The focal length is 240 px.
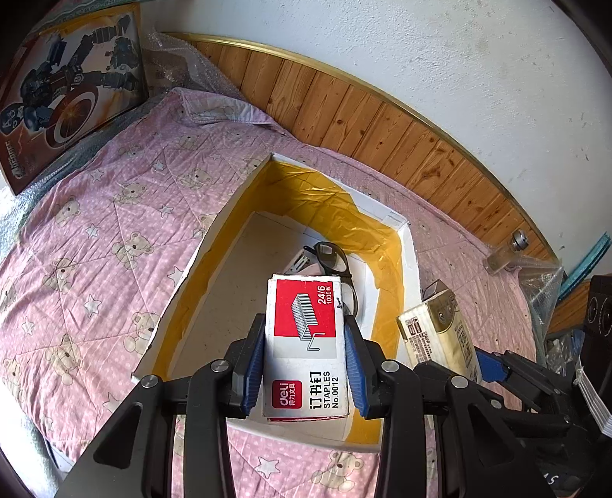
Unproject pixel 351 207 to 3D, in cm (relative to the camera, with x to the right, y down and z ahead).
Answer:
(6.7, -6.1, 34.2)

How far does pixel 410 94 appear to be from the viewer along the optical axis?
0.465 meters

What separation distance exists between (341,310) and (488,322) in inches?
23.75

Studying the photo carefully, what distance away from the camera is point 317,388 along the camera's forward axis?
9.1 cm

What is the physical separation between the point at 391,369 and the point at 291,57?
65.1 cm

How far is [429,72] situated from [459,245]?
50.8 cm

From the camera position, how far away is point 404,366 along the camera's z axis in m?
0.075

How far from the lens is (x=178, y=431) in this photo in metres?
0.167

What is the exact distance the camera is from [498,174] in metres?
0.523

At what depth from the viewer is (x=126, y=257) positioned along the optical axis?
260 millimetres

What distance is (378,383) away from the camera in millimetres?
72

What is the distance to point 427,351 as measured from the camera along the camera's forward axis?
0.334 feet

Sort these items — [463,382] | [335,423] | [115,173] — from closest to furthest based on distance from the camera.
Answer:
[463,382] → [335,423] → [115,173]

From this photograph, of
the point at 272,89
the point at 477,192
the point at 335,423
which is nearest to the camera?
the point at 335,423

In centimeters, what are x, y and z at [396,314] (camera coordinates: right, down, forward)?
(10.9, 7.9, 26.7)

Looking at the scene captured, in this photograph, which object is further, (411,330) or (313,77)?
(313,77)

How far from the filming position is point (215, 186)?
1.312 ft

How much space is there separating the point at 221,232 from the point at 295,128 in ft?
1.572

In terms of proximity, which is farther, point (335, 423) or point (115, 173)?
point (115, 173)

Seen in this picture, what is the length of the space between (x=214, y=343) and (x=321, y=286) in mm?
193

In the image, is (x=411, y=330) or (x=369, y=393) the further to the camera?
(x=411, y=330)

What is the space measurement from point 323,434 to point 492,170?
2.522 feet

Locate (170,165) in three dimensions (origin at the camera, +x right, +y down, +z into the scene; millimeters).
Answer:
(-263, -165, 390)
